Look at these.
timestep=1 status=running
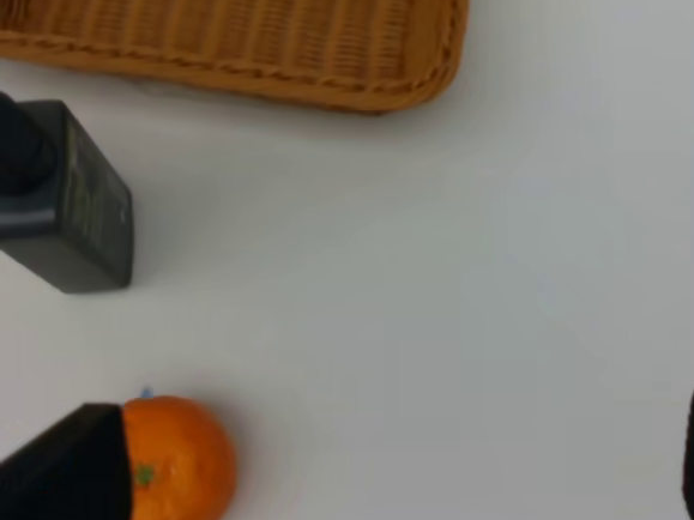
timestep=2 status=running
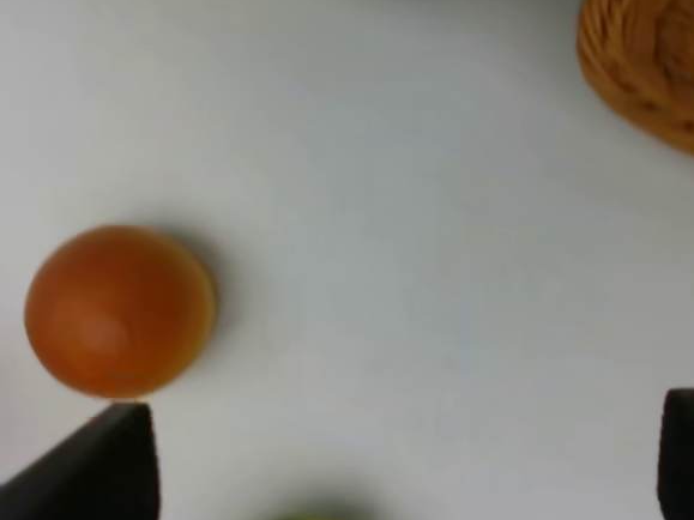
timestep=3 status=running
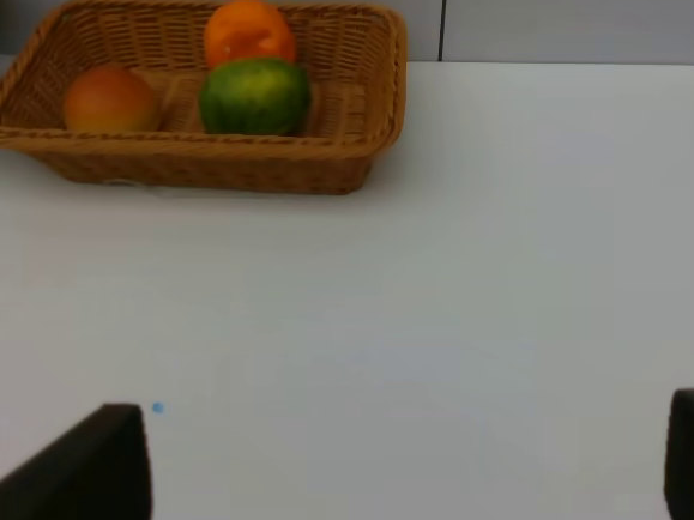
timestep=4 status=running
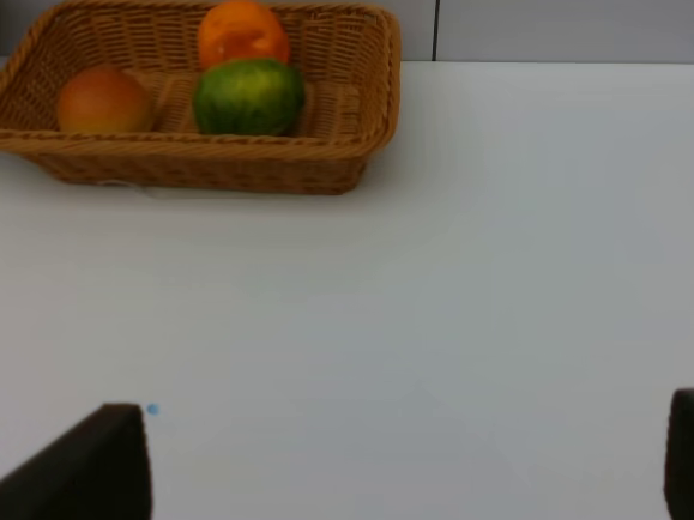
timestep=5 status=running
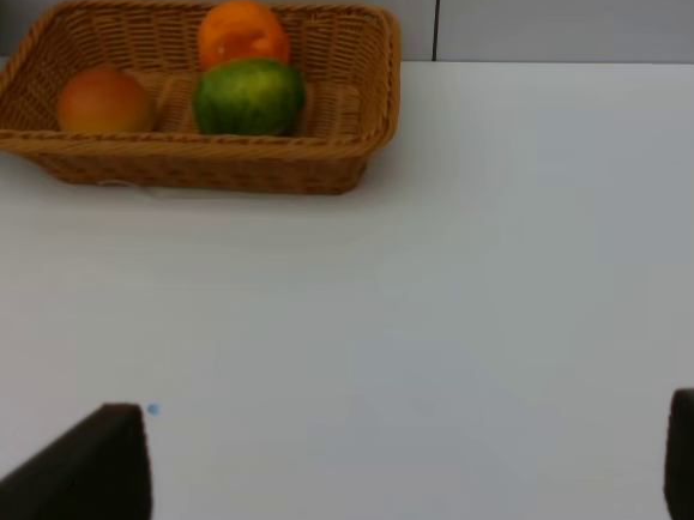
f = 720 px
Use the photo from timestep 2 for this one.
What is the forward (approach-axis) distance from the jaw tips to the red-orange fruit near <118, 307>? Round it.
Approx. 11 cm.
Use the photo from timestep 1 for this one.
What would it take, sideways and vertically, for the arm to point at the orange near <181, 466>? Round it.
9 cm left, 14 cm down.
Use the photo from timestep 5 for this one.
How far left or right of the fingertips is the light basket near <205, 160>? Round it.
12 cm left.
